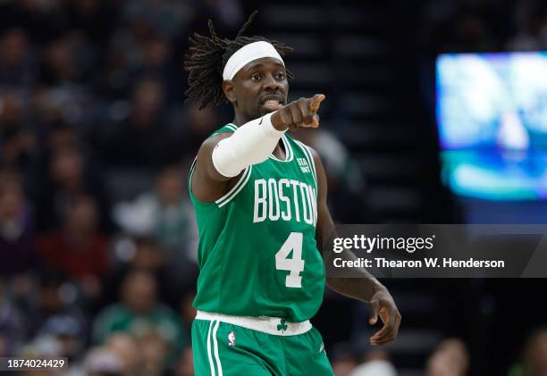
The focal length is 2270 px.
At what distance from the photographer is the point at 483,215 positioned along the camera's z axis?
72.2 feet

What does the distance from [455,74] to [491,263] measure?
8914 mm

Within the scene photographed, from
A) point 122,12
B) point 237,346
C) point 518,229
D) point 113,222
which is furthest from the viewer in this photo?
point 122,12

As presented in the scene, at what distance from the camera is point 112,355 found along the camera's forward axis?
17203 mm

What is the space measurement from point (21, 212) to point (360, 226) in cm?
772

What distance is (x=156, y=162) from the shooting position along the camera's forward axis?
2206cm

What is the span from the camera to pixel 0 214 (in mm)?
19641

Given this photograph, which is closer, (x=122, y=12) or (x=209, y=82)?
(x=209, y=82)

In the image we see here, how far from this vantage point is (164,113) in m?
22.2

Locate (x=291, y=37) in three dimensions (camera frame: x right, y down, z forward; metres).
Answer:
(0.22, -1.78, 26.77)

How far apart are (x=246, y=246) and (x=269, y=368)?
0.59m

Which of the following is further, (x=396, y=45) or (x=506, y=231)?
(x=396, y=45)

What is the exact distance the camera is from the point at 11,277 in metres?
19.3

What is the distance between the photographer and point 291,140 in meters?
11.1

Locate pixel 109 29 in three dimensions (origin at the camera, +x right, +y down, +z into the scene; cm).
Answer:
(-177, -172, 2452)

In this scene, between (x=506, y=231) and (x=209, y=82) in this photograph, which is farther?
(x=506, y=231)

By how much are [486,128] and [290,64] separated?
14.8 ft

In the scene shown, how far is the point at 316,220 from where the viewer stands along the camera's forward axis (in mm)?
10844

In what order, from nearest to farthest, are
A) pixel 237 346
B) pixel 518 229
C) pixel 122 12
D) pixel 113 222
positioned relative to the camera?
pixel 237 346 → pixel 518 229 → pixel 113 222 → pixel 122 12

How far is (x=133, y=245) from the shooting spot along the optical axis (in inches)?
806

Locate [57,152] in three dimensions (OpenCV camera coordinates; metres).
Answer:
(-2.01, -0.33, 21.06)

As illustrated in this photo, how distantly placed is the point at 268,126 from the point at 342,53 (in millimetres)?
17431

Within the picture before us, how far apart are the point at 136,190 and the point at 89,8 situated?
3215 millimetres
